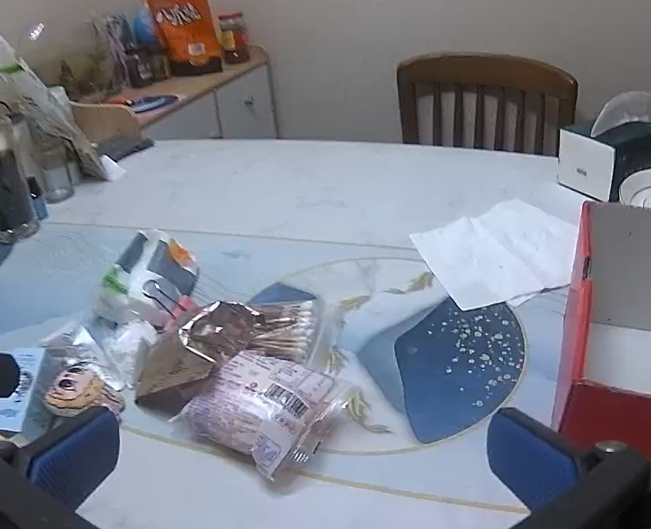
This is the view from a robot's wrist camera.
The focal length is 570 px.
From where the picture was taken, pixel (191,460) is about 0.36m away.
The vector from pixel (191,460) to pixel (196,119) has a length of 0.96m.
Pixel (630,215) and pixel (533,25) are 1.04m apart.
Measured from the camera, pixel (630,215) is 0.38m away.
Pixel (533,25) is at a depth of 1.24m.
